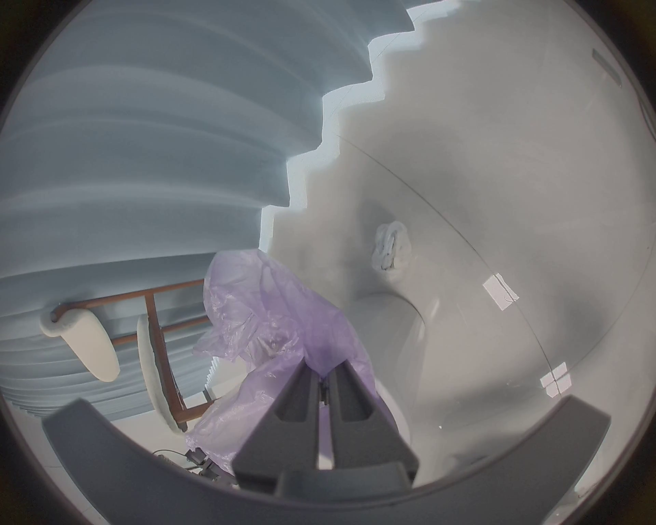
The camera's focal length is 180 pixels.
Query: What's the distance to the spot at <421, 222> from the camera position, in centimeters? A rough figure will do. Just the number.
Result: 30
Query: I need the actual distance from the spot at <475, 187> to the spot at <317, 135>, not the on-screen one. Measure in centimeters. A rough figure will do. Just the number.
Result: 34
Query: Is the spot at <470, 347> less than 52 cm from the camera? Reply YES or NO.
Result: YES
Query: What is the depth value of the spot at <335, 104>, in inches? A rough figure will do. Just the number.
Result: 14
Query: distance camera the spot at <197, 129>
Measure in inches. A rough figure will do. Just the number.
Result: 9
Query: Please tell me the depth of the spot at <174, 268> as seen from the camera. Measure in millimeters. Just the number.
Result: 445
